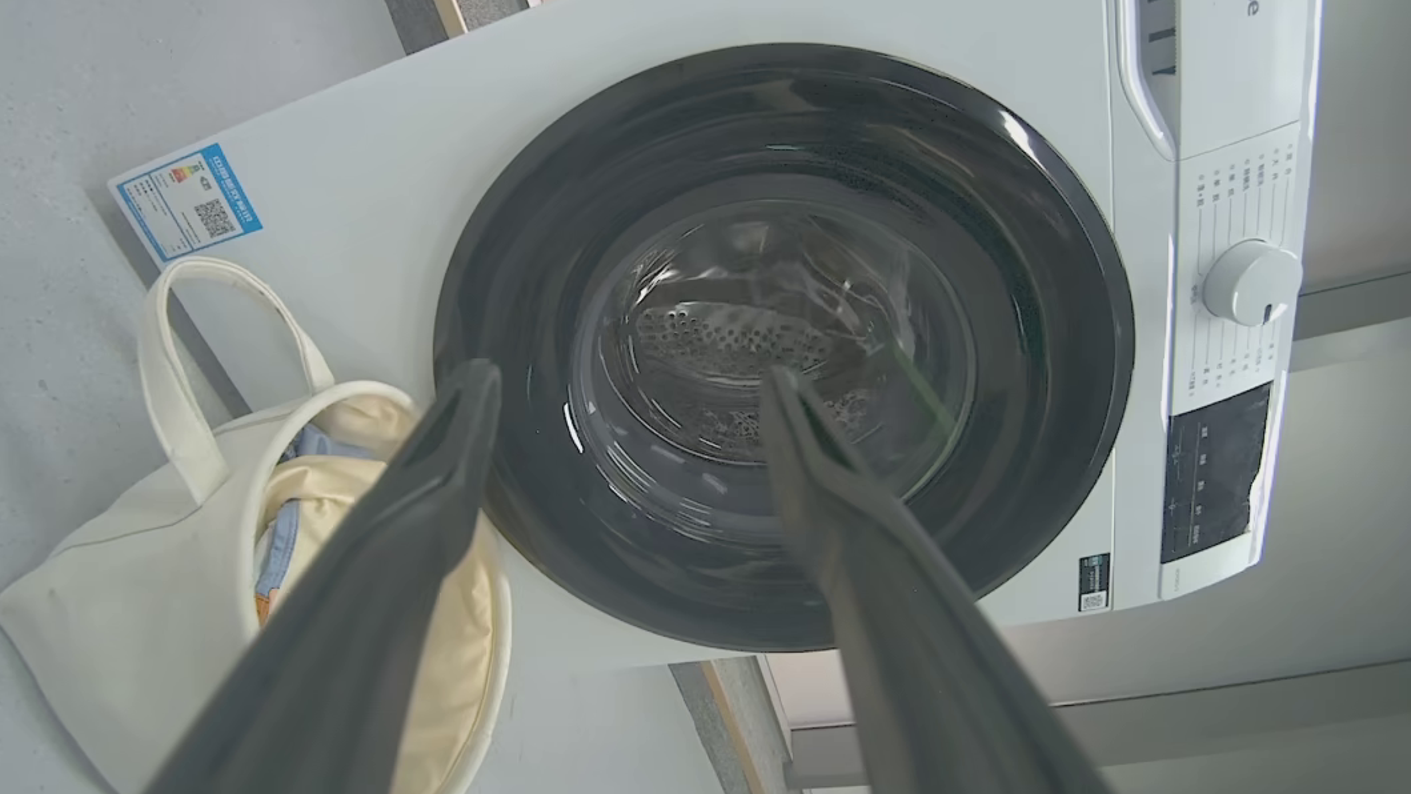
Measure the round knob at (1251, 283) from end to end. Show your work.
Actual size ≈ 5.7 cm
Opposite edges: (1238, 323), (1265, 242)
Size in pixels = √((1265 - 1238)² + (323 - 242)²) = 85 px
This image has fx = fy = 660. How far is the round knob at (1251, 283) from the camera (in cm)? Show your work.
Depth = focal length × actual size / size in pixels = 660 × 5.7 / 85 = 44.3 cm
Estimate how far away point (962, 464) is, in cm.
50.5
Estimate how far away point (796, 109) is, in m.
0.395
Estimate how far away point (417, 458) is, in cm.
8.8
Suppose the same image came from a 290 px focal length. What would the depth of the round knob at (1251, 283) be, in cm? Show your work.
Depth = focal length × actual size / size in pixels = 290 × 5.7 / 85 = 19.4 cm
